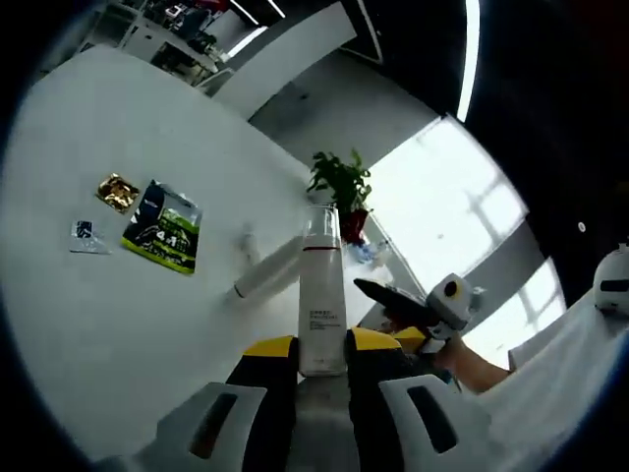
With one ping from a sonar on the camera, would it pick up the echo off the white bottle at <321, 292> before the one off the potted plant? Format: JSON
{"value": "yes"}

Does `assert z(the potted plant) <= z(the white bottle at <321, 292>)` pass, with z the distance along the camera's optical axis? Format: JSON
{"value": "no"}

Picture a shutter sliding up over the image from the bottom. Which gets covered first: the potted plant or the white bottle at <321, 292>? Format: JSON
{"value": "the white bottle"}

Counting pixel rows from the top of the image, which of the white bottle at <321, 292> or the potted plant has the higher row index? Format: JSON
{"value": "the white bottle"}

